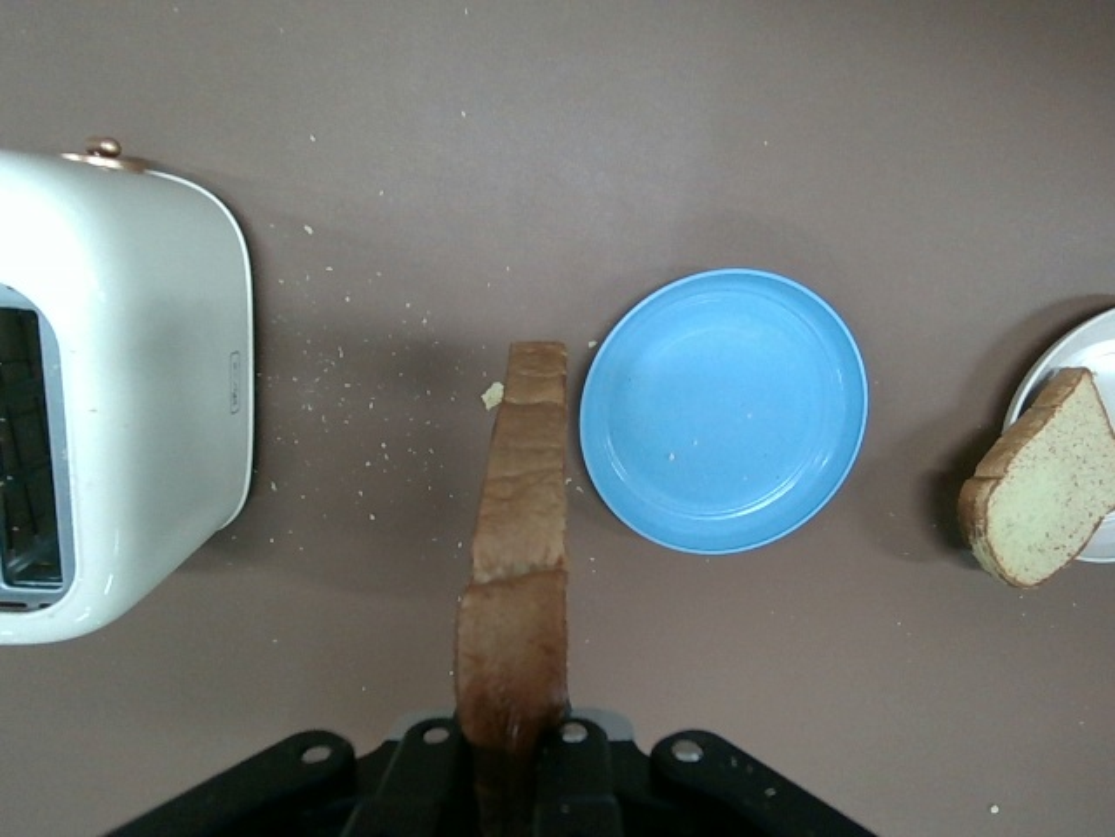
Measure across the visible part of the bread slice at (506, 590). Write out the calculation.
Actual size ≈ 1.8 cm
Edge pixels: (466, 590), (565, 590)
Size in the image = 565 - 466 = 99 px
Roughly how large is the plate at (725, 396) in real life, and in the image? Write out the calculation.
Actual size ≈ 19.7 cm
Edge pixels: (581, 411), (866, 411)
Size in the image = 866 - 581 = 285 px
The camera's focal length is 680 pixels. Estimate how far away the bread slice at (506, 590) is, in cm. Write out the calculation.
Depth = focal length · actual size / size in the image = 680 · 1.8 / 99 = 12.4 cm
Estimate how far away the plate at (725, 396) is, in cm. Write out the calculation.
Depth = focal length · actual size / size in the image = 680 · 19.7 / 285 = 47.0 cm
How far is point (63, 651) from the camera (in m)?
0.486
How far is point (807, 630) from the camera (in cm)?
53.0
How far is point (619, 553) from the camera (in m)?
0.500
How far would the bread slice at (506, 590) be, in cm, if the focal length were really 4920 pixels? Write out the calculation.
Depth = focal length · actual size / size in the image = 4920 · 1.8 / 99 = 89.5 cm
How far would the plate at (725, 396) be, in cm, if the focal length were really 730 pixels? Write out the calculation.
Depth = focal length · actual size / size in the image = 730 · 19.7 / 285 = 50.5 cm
